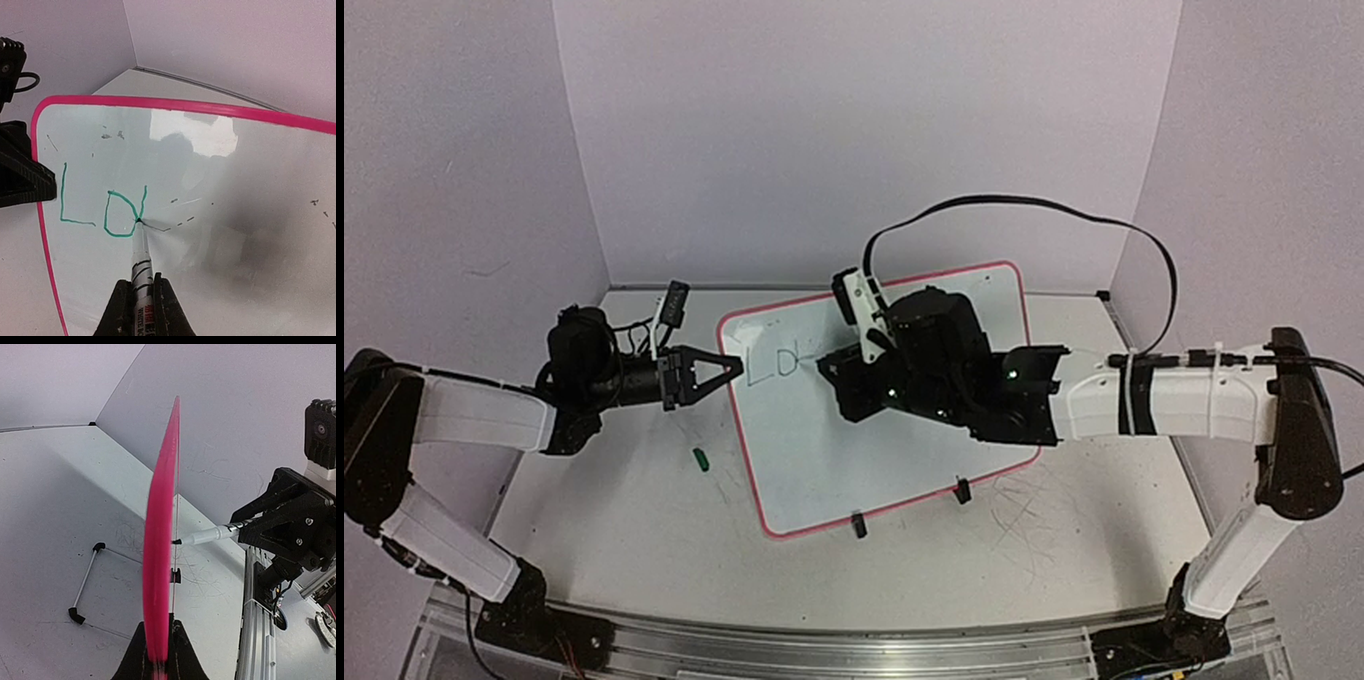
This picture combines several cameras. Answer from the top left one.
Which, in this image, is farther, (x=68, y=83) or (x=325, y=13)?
(x=68, y=83)

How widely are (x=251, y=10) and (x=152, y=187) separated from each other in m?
0.49

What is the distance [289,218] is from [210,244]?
0.151 feet

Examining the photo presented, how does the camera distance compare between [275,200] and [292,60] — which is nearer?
[275,200]

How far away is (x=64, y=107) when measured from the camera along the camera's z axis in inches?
5.53

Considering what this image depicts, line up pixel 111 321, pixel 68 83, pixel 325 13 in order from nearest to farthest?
pixel 111 321
pixel 325 13
pixel 68 83

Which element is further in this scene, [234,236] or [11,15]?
[11,15]

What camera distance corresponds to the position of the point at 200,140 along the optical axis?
0.12 meters

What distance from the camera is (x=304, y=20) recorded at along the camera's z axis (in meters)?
0.37

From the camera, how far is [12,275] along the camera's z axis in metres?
0.32

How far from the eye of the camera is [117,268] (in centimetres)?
15.9

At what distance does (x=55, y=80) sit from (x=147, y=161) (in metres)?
0.56

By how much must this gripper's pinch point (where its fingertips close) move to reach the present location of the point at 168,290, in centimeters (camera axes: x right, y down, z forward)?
(0.9, -0.7, -1.2)

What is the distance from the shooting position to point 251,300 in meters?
0.13

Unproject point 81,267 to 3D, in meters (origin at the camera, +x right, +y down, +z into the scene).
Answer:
(-0.067, 0.080, 0.173)

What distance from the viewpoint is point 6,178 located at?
0.17 m

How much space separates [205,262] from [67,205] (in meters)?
0.10

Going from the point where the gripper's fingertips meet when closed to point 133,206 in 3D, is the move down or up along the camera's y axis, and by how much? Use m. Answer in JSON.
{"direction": "up", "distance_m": 0.029}

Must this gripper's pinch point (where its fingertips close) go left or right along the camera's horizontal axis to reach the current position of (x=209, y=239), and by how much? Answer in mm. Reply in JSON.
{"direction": "right", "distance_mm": 32}

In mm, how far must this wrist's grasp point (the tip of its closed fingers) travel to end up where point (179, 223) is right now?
48

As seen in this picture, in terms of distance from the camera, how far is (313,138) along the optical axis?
99 millimetres

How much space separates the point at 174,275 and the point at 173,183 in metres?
0.06

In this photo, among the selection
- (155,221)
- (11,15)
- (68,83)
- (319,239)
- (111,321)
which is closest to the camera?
(111,321)

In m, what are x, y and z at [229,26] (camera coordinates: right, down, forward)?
(0.151, -0.325, 0.483)

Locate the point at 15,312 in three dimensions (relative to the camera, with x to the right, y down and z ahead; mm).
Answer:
(-236, 232, 281)

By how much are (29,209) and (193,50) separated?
555 millimetres

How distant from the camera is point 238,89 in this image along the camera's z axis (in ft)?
1.97
